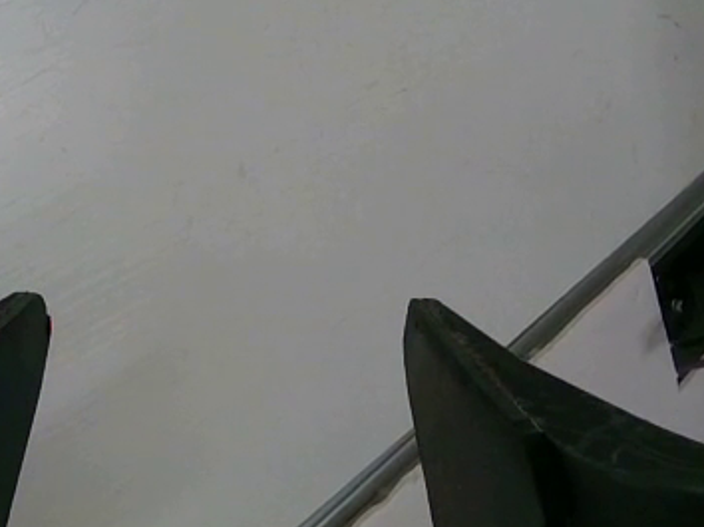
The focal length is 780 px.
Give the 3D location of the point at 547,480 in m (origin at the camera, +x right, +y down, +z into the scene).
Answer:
(0.019, 0.021, 0.079)

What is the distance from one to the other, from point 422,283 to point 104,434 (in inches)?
8.69

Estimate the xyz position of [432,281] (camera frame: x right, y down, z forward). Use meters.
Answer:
(0.050, 0.011, 0.508)

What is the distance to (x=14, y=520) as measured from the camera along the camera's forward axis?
0.35 metres

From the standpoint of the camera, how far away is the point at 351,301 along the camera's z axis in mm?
467

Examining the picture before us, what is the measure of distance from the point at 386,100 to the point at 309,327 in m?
0.14

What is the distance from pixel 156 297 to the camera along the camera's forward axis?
384mm

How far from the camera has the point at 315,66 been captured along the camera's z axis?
1.420 ft

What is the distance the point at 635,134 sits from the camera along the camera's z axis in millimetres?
639

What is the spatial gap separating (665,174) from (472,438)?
61.9cm

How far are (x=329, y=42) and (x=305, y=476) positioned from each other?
0.815ft

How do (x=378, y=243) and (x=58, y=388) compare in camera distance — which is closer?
(x=58, y=388)

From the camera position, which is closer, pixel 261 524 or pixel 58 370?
pixel 58 370

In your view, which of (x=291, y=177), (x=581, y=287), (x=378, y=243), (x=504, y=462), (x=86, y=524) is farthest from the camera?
(x=581, y=287)

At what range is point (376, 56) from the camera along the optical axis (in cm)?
46.1

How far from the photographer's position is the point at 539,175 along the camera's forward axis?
56.7 centimetres

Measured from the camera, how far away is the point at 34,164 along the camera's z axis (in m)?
0.34

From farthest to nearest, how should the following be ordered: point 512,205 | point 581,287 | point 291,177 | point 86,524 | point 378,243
point 581,287
point 512,205
point 378,243
point 291,177
point 86,524

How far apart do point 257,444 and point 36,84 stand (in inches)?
8.83

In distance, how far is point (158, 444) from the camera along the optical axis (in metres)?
0.39

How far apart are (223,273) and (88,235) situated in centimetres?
7.8

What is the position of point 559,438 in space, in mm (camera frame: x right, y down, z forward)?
(21, 18, 85)
